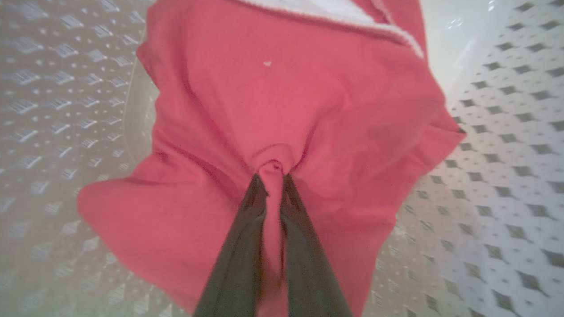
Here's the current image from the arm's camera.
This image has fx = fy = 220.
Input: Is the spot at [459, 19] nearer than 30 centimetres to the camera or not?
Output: Yep
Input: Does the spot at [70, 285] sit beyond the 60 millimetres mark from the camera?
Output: Yep
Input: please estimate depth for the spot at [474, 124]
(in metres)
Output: 0.132 metres
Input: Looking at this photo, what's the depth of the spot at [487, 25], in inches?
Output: 4.8 inches
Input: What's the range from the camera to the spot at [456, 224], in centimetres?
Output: 12.0 centimetres
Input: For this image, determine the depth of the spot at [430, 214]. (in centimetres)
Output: 13.3 centimetres
